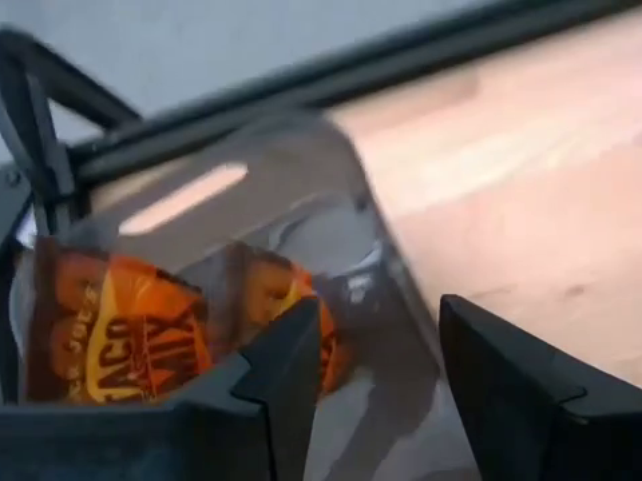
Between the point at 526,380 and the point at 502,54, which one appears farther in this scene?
the point at 502,54

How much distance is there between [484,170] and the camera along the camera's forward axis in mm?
212

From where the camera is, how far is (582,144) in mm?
205

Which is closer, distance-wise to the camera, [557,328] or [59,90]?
[557,328]

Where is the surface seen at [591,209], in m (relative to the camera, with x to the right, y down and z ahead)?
(0.129, -0.015, 0.201)

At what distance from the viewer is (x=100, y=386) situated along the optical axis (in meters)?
0.14

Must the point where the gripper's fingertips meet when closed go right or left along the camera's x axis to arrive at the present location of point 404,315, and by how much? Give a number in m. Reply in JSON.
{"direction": "right", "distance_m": 0.027}

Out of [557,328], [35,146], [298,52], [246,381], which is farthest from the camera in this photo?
[298,52]

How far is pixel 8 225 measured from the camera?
23.0cm

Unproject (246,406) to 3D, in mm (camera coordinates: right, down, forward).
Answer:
(-10, 22, 56)

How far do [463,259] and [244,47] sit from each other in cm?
113.1

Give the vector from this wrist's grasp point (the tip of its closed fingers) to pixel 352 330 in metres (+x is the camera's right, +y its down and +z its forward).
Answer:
(0.002, 0.024, 0.105)

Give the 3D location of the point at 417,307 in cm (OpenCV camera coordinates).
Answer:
(4.8, 3.3, 21.0)

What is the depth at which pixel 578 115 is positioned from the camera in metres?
0.21

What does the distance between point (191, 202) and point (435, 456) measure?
17.7 cm

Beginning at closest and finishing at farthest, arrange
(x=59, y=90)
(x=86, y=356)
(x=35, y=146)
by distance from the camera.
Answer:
(x=86, y=356) → (x=35, y=146) → (x=59, y=90)

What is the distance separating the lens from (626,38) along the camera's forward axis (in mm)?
207

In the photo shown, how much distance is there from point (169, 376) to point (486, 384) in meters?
0.13

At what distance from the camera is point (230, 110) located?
225mm

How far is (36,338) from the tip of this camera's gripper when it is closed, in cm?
9.2

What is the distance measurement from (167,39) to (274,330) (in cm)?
133.7

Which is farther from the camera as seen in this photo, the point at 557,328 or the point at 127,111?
the point at 127,111

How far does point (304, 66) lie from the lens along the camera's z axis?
0.22 meters

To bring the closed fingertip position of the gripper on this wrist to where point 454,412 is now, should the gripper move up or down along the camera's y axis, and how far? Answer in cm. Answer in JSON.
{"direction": "down", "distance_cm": 6.1}

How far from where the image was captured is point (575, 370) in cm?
6.5

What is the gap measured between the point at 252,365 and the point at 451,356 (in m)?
0.05

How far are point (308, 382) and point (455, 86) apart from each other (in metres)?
0.19
